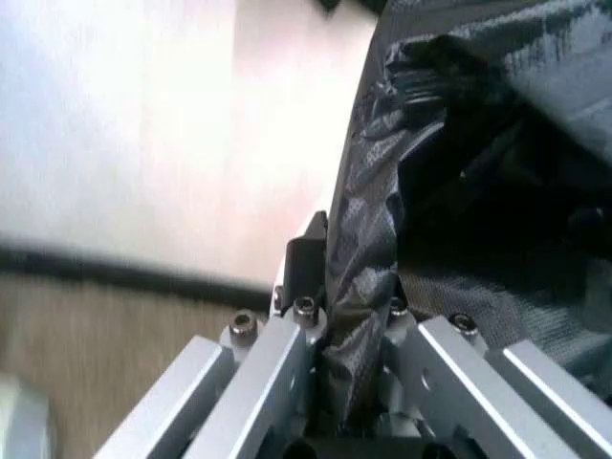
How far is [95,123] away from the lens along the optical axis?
353mm

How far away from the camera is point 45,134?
1.155 feet

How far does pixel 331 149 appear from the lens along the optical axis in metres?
0.408

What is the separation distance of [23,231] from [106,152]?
16.6cm

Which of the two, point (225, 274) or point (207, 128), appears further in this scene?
point (225, 274)

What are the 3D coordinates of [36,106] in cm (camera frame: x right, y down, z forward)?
(-29.6, -10.4, 33.5)

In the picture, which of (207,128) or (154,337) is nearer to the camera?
(207,128)

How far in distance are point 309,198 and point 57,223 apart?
0.346m

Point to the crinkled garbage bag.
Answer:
(449, 172)

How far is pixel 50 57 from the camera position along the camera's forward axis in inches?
12.28

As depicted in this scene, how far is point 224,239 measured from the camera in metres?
0.466

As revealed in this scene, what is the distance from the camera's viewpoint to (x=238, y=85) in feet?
1.147

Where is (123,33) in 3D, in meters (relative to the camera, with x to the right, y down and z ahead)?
(-0.183, -0.150, 0.308)

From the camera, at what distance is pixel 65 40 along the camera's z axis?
1.002ft

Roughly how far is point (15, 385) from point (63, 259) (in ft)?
0.456

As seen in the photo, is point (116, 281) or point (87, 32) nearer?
point (87, 32)

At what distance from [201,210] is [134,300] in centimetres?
17.2

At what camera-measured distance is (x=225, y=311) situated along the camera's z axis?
1.762 ft
